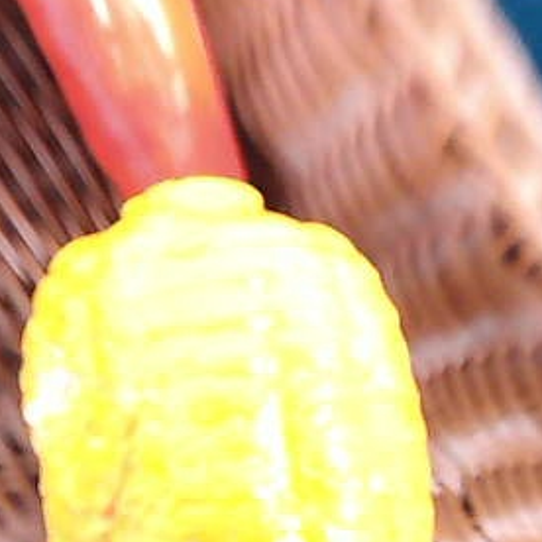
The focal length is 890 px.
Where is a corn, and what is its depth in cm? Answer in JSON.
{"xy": [222, 407], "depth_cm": 9.4}
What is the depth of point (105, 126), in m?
0.154
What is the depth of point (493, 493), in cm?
16.9
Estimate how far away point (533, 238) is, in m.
0.135
